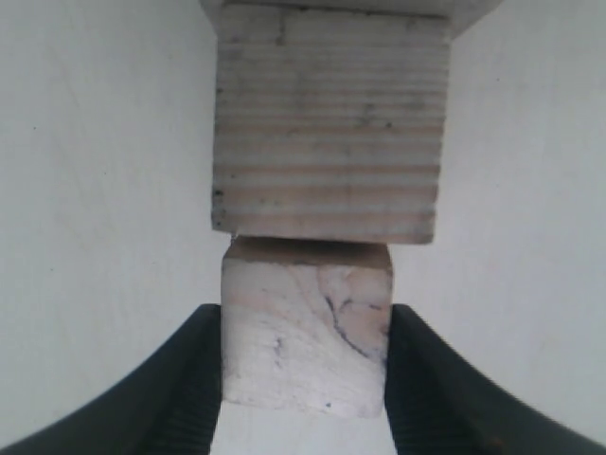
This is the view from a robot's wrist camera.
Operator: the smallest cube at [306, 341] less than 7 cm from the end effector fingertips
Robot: Yes.
